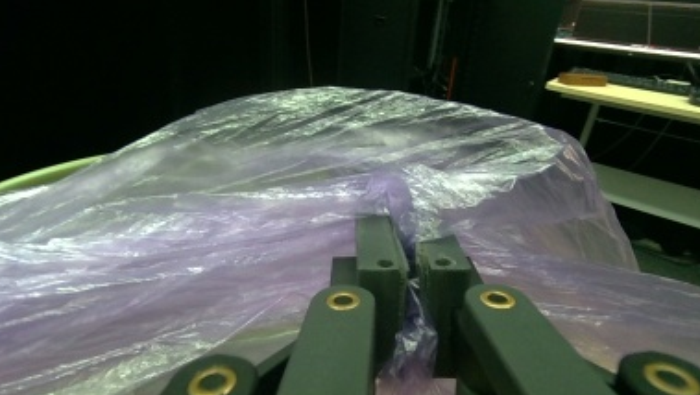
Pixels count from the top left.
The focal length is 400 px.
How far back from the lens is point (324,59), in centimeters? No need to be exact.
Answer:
163 cm
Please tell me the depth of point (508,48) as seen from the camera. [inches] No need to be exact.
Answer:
63 in
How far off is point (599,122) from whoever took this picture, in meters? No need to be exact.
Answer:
1.64 m
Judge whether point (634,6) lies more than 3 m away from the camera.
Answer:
Nope
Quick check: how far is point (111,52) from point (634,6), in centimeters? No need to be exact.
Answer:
176 cm
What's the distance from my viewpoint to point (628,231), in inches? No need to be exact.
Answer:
72 in
